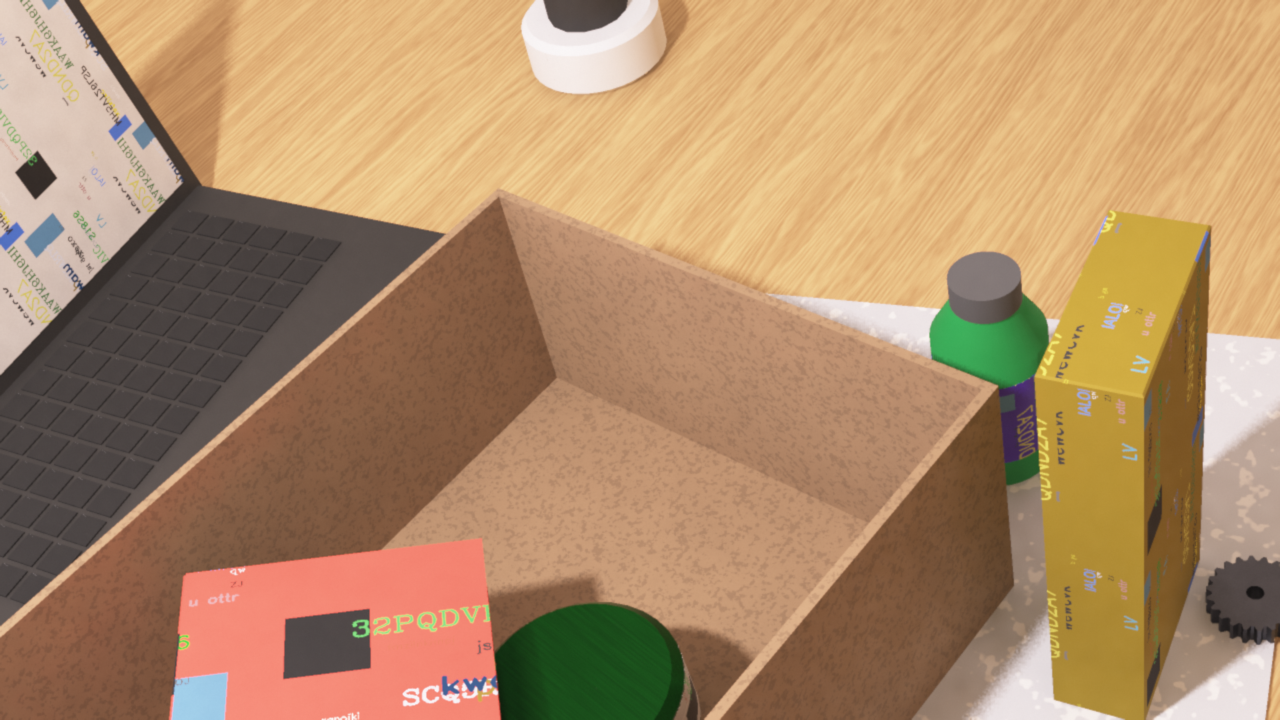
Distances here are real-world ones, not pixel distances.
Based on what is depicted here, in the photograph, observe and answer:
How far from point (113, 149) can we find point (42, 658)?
0.39 metres

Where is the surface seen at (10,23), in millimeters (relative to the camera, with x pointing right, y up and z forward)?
(-332, 178, 945)

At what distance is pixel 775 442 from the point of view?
78.9 centimetres

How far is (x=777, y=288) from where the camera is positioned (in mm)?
909

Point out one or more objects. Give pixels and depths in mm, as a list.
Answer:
- gear (1246, 599): 710 mm
- box (1124, 459): 587 mm

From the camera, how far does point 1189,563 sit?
71.4 centimetres

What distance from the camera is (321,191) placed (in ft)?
3.43

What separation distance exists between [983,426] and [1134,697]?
4.70 inches

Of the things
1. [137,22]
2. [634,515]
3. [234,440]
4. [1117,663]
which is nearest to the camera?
[1117,663]

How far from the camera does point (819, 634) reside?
0.62m

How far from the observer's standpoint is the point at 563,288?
0.82m

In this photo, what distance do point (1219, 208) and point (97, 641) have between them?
1.852 ft

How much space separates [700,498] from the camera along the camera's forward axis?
81.1 cm

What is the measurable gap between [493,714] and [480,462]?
231 mm

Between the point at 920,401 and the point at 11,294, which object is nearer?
the point at 920,401

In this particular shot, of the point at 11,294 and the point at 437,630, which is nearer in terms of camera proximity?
the point at 437,630

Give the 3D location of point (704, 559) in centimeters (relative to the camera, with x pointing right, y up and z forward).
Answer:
(2.8, -8.7, 78.5)

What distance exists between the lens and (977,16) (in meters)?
1.04
